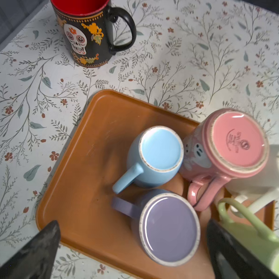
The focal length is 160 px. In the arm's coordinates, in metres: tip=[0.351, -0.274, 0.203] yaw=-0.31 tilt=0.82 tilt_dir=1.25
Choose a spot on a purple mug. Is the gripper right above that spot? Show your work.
Purple mug: pixel (170, 228)
Spot straight below the gripper: (130, 215)
Error right in the picture ≈ 0.048 m
Error up in the picture ≈ -0.013 m
Picture right, in the arm's axes = (cos(yaw), sin(yaw)) = (cos(-0.31), sin(-0.31)) = (0.952, -0.305)
Picture up, in the arm's axes = (-sin(yaw), cos(yaw)) = (0.305, 0.952)
Move = error right × picture right + error up × picture up = 0.048 × (0.952, -0.305) + (-0.013) × (0.305, 0.952) = (0.042, -0.027) m
New position = tip + move = (0.351, -0.274) + (0.042, -0.027) = (0.393, -0.301) m
Length of the move = √(0.042² + (-0.027)²) = 0.050 m
Lined up (within 0.02 m)? 0.050 ≥ 0.02, so no
